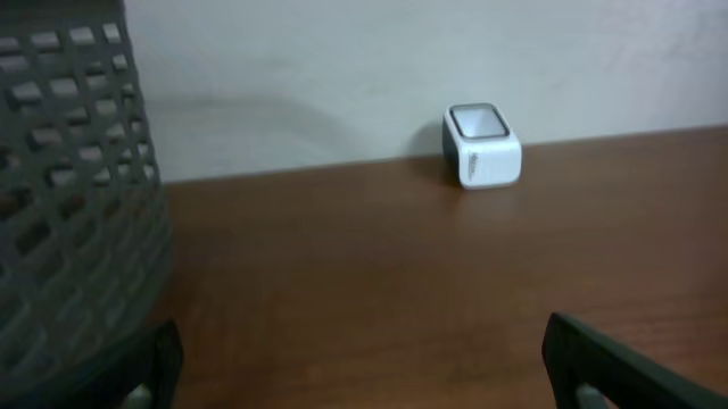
Along the camera's viewing axis, the point at <143, 188> is 336 millimetres out.
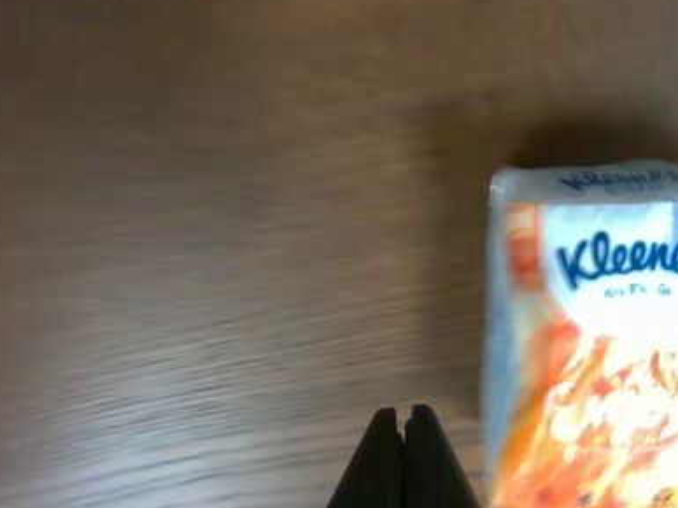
Along the camera's viewing axis, the point at <559, 491> is 123 millimetres out.
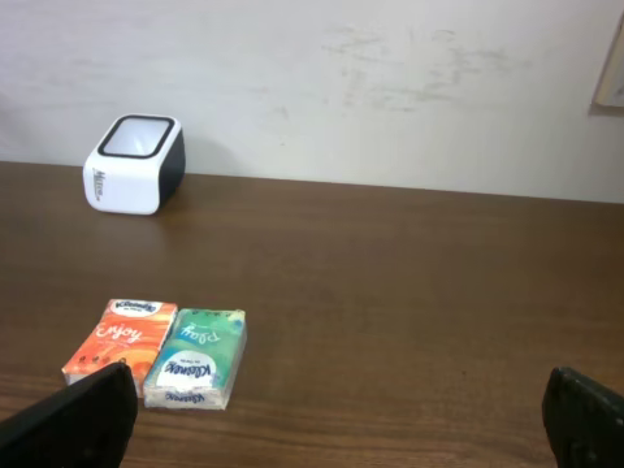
Along the camera's viewing axis, the point at <198, 215> is 532 millimetres out.
